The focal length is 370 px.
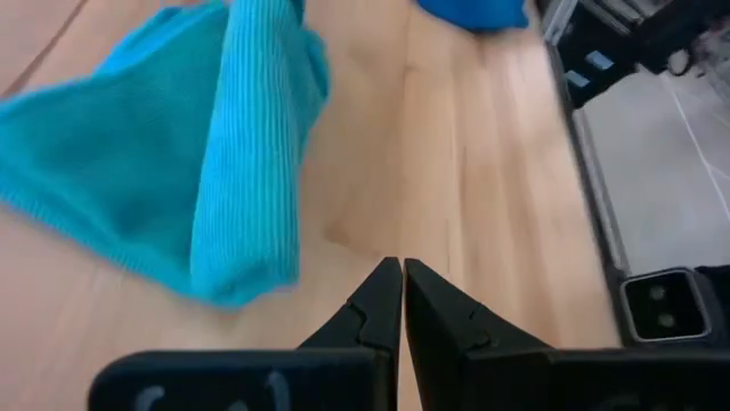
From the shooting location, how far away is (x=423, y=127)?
25.3cm

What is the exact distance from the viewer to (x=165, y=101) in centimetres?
15.3

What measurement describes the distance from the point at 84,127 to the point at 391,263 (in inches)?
4.88

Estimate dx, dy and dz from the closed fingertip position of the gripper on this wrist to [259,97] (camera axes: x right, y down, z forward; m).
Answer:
(-0.045, -0.055, 0.009)

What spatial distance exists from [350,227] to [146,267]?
9.2 centimetres

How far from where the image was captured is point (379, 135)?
9.03 inches

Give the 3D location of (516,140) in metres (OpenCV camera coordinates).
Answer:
(0.122, -0.056, 0.302)

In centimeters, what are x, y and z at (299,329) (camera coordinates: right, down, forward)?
(-2.9, 5.1, 15.7)

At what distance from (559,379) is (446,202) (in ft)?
0.659

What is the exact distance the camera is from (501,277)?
0.228 m

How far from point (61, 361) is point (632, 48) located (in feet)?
2.294

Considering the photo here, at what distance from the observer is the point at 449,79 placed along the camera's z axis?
11.57 inches

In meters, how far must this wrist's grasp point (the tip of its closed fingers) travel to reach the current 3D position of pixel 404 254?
0.092

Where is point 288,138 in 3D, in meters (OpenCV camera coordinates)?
(-0.026, -0.023, 0.119)

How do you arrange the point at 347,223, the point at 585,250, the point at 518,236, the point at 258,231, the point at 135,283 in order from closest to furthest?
the point at 258,231, the point at 135,283, the point at 347,223, the point at 518,236, the point at 585,250

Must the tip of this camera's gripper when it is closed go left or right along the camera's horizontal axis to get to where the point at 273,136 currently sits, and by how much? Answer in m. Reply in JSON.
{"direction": "left", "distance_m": 0.040}

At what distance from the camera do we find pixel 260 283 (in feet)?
0.374

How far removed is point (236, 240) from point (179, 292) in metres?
0.054

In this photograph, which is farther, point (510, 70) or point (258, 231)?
point (510, 70)

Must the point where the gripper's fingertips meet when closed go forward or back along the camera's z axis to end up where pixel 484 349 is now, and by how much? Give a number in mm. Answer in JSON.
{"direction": "back", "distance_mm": 52}

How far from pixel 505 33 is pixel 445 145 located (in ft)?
0.676

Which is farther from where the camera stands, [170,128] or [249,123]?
[170,128]

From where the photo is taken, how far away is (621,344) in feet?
0.840

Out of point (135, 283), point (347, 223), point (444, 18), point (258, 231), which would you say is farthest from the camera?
point (444, 18)

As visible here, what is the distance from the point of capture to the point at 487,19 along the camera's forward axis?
1.121 feet

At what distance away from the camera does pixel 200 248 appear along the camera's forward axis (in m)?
0.114

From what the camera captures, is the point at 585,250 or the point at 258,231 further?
the point at 585,250
